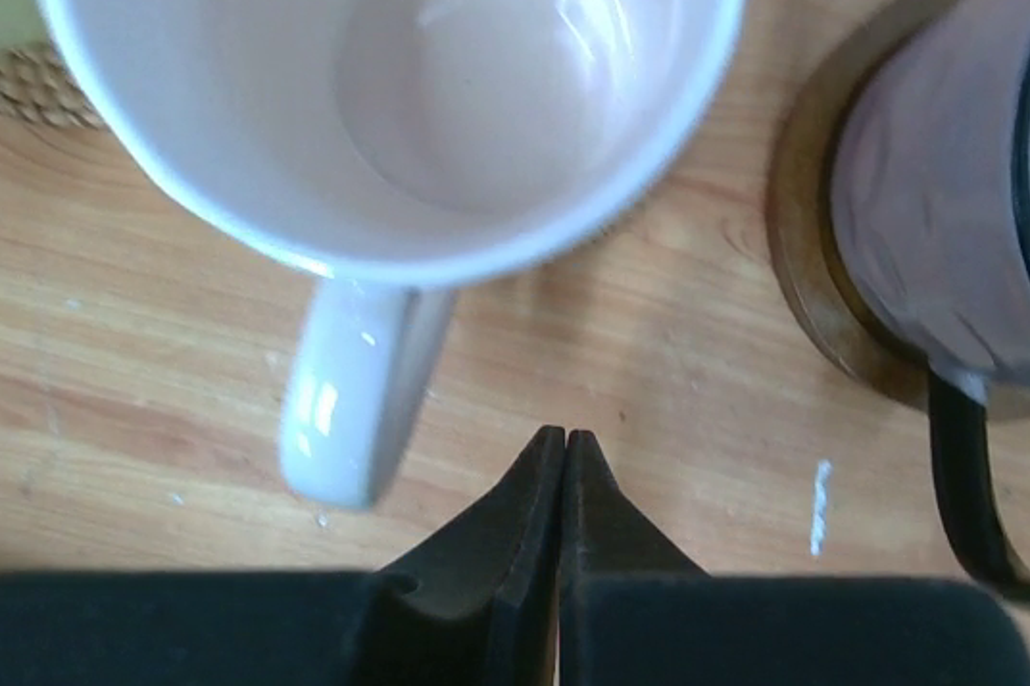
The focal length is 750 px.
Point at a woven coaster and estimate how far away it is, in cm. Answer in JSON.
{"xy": [33, 87], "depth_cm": 17.8}
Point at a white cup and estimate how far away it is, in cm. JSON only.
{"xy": [414, 91], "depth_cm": 17.8}
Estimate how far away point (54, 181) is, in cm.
18.6
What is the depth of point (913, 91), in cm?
13.0
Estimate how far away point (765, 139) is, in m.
0.187
